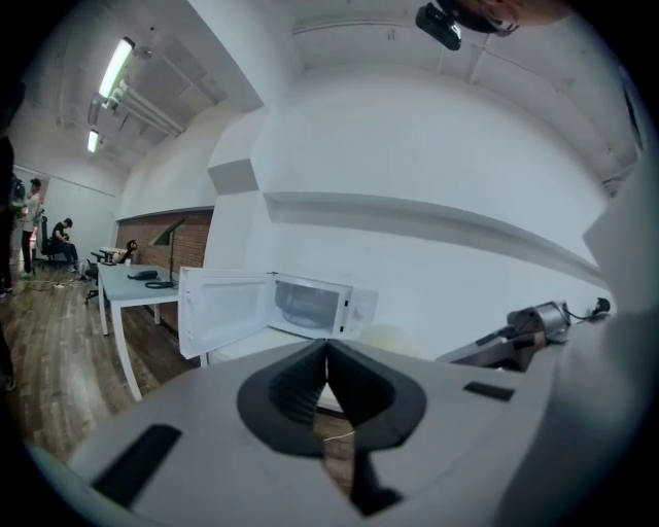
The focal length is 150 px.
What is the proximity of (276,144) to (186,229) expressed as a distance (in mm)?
1250

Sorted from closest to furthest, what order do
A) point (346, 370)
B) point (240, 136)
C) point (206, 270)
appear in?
point (346, 370) → point (206, 270) → point (240, 136)

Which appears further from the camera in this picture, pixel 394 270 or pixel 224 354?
pixel 394 270

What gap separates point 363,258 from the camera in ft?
2.957

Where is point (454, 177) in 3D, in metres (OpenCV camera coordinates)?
(0.705, -0.488, 0.668)

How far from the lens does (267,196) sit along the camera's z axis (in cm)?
92.5

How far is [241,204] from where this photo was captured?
0.886 m

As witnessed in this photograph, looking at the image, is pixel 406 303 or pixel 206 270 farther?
pixel 406 303

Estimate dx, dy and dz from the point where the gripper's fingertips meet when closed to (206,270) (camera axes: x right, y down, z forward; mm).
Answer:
(-327, -37, 233)

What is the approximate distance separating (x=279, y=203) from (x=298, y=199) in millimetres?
177

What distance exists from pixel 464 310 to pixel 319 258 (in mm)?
971

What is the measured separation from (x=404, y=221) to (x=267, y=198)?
884 mm

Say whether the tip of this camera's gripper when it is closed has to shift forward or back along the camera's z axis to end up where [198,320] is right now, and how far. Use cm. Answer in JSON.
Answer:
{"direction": "forward", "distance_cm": 21.6}

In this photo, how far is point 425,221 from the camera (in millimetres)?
845

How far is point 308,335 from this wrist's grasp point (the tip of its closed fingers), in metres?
0.558

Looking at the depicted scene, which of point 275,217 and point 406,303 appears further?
point 275,217

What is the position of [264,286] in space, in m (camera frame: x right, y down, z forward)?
(-0.260, 0.091, 0.588)

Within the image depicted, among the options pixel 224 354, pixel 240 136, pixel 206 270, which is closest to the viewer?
pixel 206 270

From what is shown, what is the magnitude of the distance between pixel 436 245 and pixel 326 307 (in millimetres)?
740

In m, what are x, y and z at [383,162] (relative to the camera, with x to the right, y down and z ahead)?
(0.303, -0.572, 0.754)

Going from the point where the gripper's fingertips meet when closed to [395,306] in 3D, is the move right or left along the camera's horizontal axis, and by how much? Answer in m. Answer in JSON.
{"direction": "right", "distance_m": 0.379}

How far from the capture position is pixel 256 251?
3.069 ft

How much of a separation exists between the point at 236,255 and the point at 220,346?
23.63 inches

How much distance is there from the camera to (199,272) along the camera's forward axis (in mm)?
321

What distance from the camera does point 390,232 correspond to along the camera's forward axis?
883 millimetres

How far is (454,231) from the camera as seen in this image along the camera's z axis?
80.5cm

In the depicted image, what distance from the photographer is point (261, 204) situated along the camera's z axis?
0.899 metres
